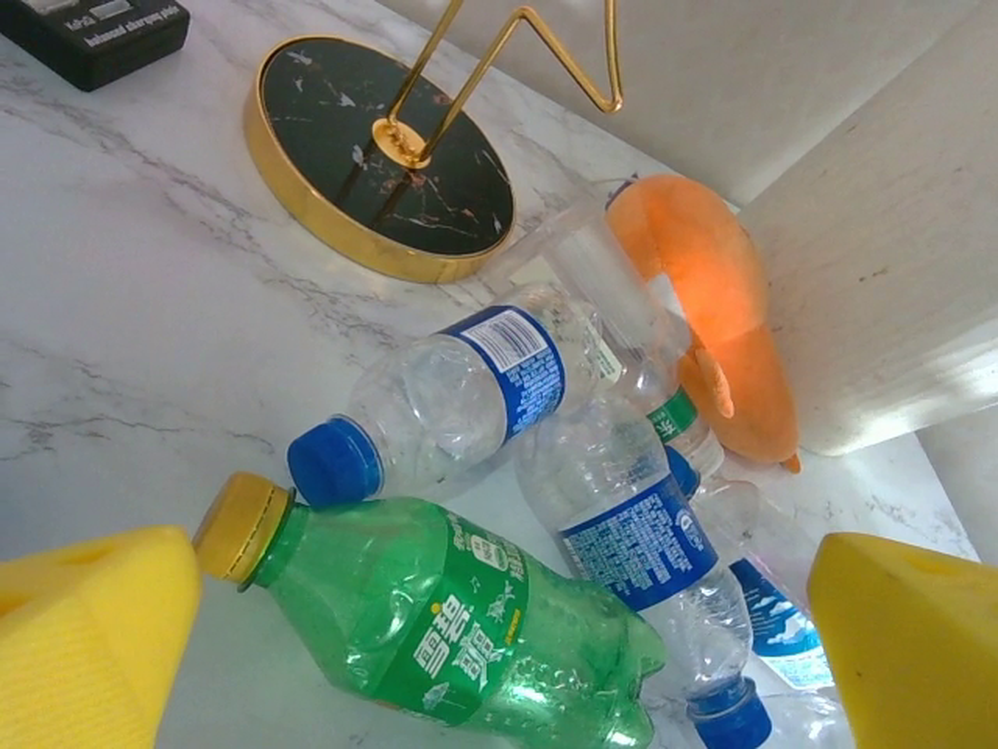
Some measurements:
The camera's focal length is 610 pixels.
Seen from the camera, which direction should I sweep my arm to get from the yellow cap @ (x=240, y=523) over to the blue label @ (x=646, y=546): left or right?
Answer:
right
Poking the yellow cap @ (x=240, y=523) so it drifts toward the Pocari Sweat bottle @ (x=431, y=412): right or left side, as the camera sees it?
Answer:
left
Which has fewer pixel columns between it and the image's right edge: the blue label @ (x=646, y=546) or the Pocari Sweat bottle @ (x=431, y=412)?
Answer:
the blue label
